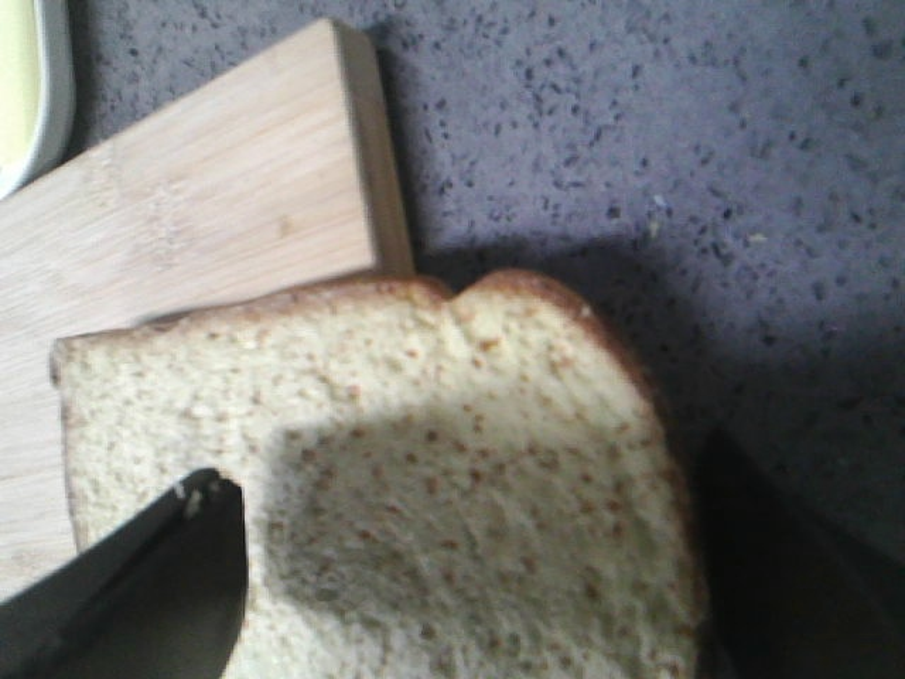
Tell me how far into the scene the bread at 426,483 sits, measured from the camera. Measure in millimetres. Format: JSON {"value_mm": 120}
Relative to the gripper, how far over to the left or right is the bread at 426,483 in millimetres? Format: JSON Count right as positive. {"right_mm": -7}
